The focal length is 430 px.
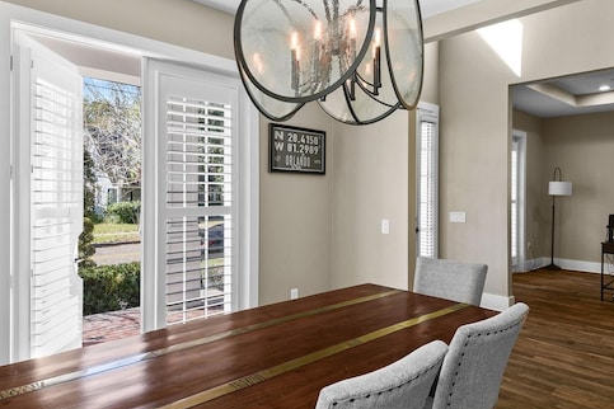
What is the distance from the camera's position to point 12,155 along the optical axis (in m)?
2.30

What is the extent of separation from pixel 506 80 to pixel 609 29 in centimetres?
104

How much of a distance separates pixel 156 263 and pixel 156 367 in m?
1.55

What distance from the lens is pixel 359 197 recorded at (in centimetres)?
392

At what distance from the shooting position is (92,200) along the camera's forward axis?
18.2 ft

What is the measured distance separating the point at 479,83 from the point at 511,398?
3514mm

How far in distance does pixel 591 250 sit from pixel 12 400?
803cm

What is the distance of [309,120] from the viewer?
3828mm

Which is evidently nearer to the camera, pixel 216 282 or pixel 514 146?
pixel 216 282

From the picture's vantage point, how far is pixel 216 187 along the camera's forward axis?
3.22 metres

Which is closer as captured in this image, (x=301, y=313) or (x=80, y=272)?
(x=301, y=313)

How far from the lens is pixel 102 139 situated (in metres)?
5.52

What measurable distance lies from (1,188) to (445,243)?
4.41 m

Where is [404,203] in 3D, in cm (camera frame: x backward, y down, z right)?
(-362, -1, 84)

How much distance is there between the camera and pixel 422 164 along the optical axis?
5020 mm

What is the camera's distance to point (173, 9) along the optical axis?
291 cm

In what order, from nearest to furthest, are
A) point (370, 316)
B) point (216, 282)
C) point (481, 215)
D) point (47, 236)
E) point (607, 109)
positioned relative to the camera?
point (370, 316) < point (47, 236) < point (216, 282) < point (481, 215) < point (607, 109)

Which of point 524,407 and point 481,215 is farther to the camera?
point 481,215

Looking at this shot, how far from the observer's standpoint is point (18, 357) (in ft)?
7.79

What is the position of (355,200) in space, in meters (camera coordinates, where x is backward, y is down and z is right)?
(-3.94, -0.04, 0.45)

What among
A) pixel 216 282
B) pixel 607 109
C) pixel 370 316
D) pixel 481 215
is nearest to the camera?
pixel 370 316

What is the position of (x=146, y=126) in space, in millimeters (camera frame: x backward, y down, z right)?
(-2865, -521, -1057)

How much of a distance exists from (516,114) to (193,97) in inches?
227
